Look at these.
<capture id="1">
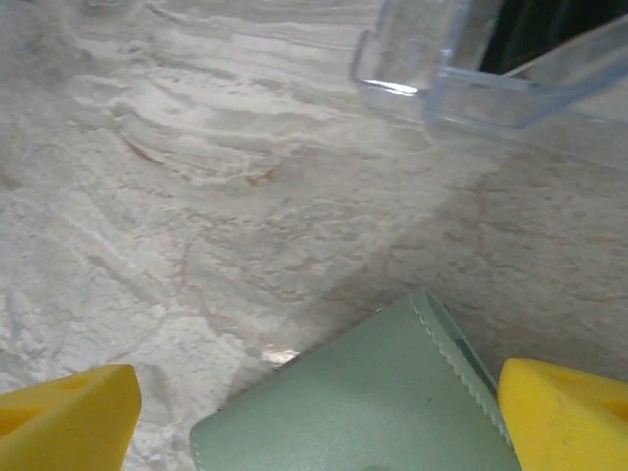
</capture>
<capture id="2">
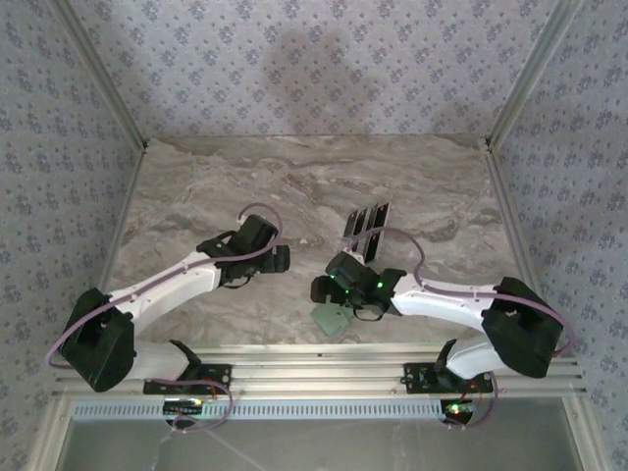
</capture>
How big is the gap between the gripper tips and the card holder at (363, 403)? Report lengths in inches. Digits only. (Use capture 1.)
0.9

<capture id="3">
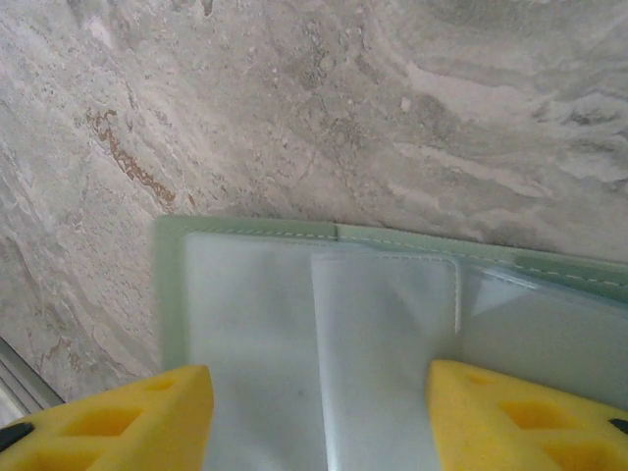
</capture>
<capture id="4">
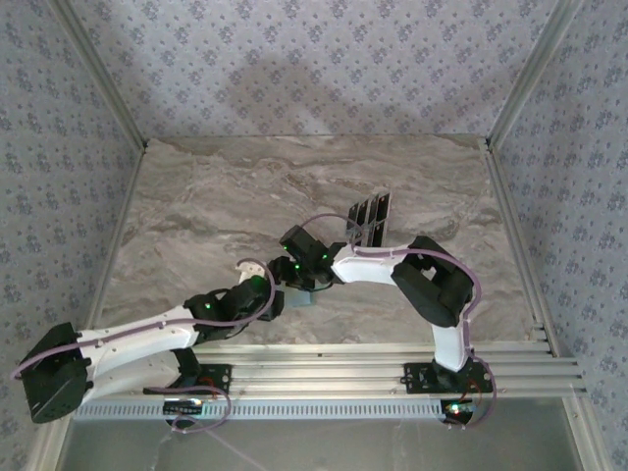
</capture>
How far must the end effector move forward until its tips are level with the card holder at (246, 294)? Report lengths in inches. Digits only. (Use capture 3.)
1.6

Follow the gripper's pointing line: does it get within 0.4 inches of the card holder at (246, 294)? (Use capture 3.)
no

